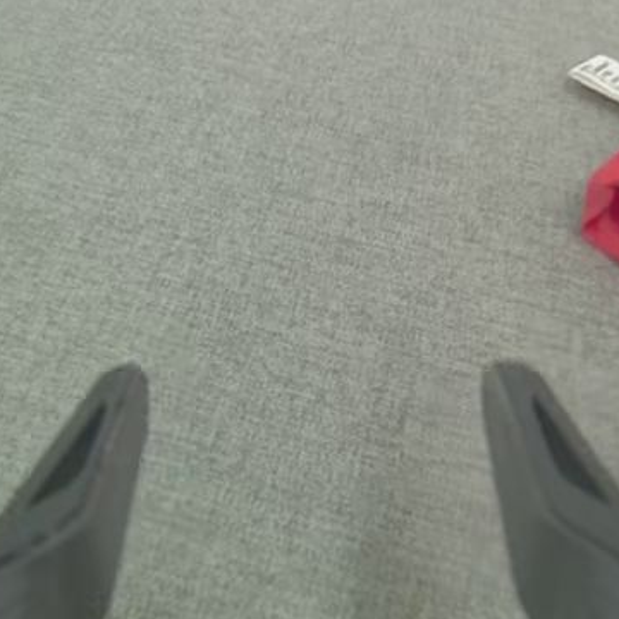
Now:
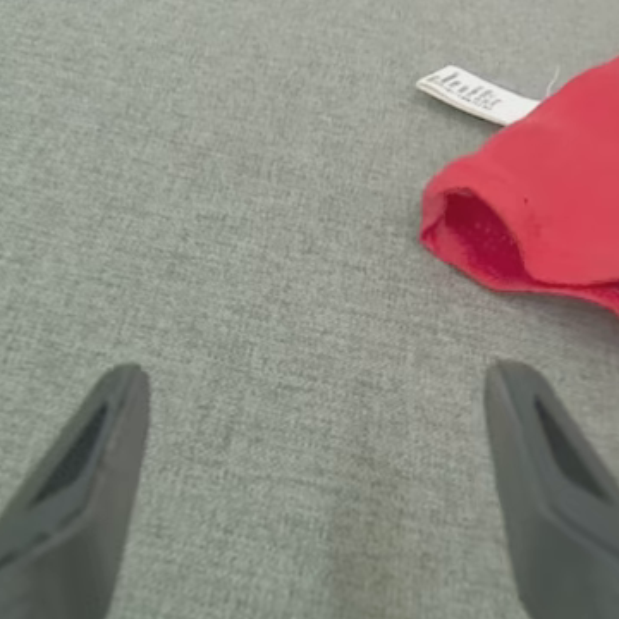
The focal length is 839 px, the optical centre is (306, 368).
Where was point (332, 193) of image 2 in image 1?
[491, 183]
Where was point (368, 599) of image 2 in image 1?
hidden
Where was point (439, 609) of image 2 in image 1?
hidden
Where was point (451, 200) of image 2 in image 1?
[618, 192]
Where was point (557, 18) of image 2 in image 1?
out of view
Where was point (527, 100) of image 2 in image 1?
out of view
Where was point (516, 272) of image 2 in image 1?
out of view
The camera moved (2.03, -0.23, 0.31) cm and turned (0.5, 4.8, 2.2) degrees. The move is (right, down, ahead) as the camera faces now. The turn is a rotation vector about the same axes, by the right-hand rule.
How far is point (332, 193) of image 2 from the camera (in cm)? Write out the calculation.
Match in image 1: (491, 183)
Lens distortion: small
With the camera's turn undone = (491, 183) rotated by (-0.5, -4.8, -2.2) degrees = (411, 188)
Disparity in x = 411 - 332 = 79 px
Pixels from centre = 411 - 306 = 105 px
Depth = (focal length · move right - pixels from centre · move ahead) / disparity = (839 · 2.03 - 105 · 0.31) / 79 = (1703.17 - 32.55) / 79 = 1670.62 / 79 = 21.1 cm
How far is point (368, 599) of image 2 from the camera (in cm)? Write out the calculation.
Match in image 1: hidden, so can't triangulate
Depth ≈ 14.6 cm
